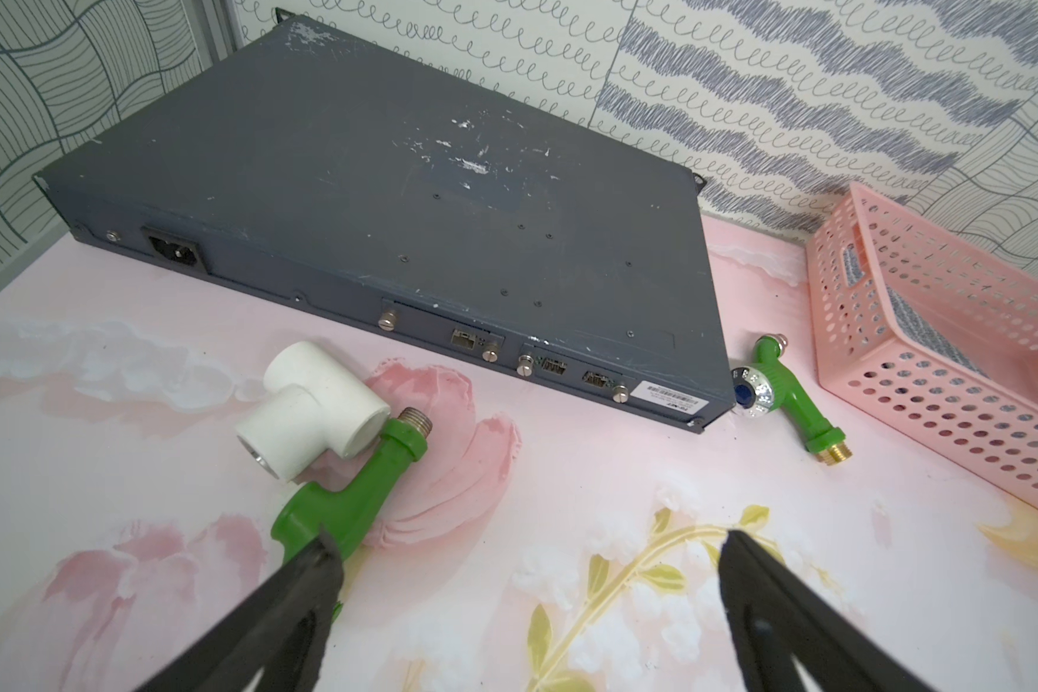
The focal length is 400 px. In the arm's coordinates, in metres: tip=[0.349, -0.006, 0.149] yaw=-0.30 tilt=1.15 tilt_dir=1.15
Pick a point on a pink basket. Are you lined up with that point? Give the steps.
Pink basket: at (946, 399)
Where the gripper would land, going straight down: (459, 613)
Error right in the picture ≈ 0.377 m
Error up in the picture ≈ 0.140 m
Picture right, in the arm's axes = (cos(yaw), sin(yaw)) = (cos(-0.30), sin(-0.30)) = (0.955, -0.296)
Picture up, in the arm's axes = (-sin(yaw), cos(yaw)) = (0.296, 0.955)
Move = error right × picture right + error up × picture up = 0.377 × (0.955, -0.296) + 0.140 × (0.296, 0.955) = (0.401, 0.022) m
Target = tip + move = (0.349, -0.006) + (0.401, 0.022) = (0.750, 0.016) m
Distance to move = √(0.401² + 0.022²) = 0.402 m
Lined up (within 0.02 m)? 0.402 ≥ 0.02, so no
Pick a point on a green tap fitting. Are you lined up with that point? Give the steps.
Green tap fitting: at (766, 387)
Where the gripper would land, going straight down: (459, 613)
Error right in the picture ≈ 0.211 m
Error up in the picture ≈ 0.133 m
Picture right, in the arm's axes = (cos(yaw), sin(yaw)) = (cos(-0.30), sin(-0.30)) = (0.955, -0.296)
Picture up, in the arm's axes = (-sin(yaw), cos(yaw)) = (0.296, 0.955)
Move = error right × picture right + error up × picture up = 0.211 × (0.955, -0.296) + 0.133 × (0.296, 0.955) = (0.241, 0.065) m
Target = tip + move = (0.349, -0.006) + (0.241, 0.065) = (0.590, 0.059) m
Distance to move = √(0.241² + 0.065²) = 0.250 m
Lined up (within 0.02 m)? 0.250 ≥ 0.02, so no
